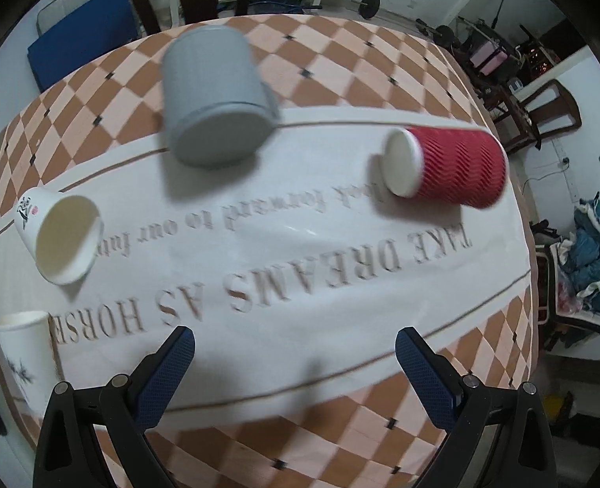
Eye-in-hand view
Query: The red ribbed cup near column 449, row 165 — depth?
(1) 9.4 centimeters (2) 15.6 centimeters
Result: (2) 15.6 centimeters
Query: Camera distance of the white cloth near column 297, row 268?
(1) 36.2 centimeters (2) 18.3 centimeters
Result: (2) 18.3 centimeters
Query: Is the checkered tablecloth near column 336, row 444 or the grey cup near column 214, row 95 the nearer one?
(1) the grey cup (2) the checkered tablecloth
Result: (1) the grey cup
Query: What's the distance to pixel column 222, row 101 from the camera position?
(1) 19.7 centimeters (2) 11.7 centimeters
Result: (2) 11.7 centimeters
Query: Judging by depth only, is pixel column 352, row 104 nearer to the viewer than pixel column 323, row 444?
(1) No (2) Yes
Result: (1) No
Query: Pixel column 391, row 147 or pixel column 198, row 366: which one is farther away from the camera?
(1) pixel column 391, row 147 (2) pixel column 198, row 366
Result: (1) pixel column 391, row 147
